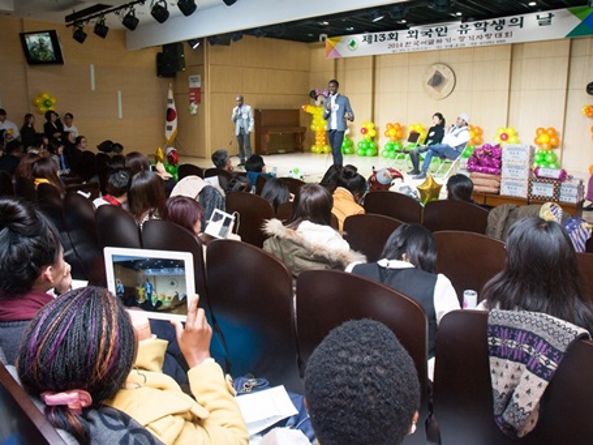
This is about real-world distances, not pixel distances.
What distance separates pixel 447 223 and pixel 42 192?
338cm

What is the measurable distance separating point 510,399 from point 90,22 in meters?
12.0

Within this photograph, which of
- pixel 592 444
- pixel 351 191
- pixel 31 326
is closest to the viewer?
pixel 31 326

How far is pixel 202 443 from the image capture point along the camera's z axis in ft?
3.31

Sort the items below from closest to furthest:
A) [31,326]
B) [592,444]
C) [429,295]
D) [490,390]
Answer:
[31,326] → [592,444] → [490,390] → [429,295]

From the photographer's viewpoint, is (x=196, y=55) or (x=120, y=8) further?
(x=196, y=55)

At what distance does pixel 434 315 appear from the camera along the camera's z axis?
1832mm

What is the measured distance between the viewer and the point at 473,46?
10.5 m

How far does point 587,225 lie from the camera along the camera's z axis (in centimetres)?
312

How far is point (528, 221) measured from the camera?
1.71 meters

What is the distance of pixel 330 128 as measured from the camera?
914 cm

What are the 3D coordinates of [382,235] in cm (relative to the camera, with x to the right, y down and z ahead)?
(50, 8, 300)

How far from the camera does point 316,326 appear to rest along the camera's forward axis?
70.4 inches

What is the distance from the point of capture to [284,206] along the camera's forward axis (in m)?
3.73

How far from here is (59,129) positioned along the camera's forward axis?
1029 cm

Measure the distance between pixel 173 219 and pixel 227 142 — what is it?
1069 centimetres

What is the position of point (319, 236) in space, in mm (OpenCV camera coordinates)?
(115, 71, 2517)

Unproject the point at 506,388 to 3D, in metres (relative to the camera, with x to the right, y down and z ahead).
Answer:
(0.55, 0.44, 1.35)

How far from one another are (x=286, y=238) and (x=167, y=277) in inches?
33.5

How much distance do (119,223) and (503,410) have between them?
231cm

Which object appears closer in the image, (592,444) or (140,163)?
(592,444)

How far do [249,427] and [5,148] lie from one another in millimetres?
8892

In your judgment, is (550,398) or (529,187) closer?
(550,398)
